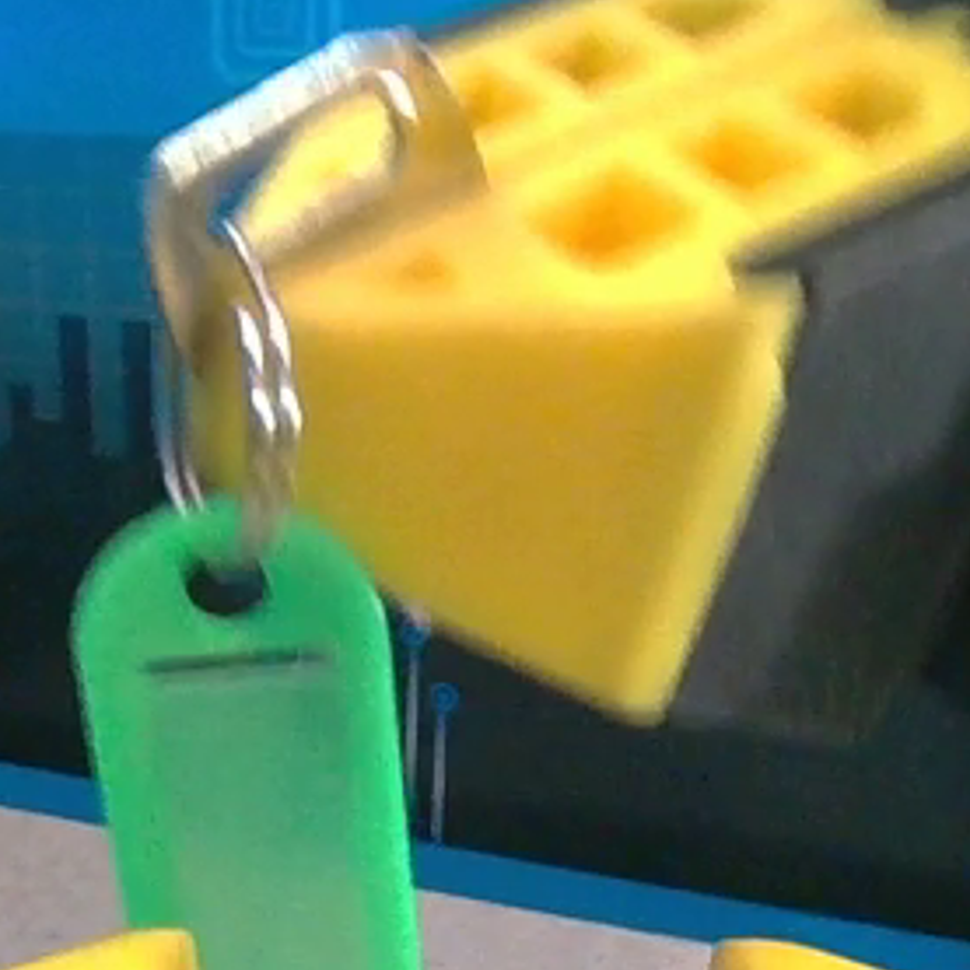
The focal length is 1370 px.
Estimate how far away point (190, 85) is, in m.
0.755
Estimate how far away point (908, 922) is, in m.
0.753
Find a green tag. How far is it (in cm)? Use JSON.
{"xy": [239, 698], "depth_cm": 9.4}
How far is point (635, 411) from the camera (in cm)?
8.7
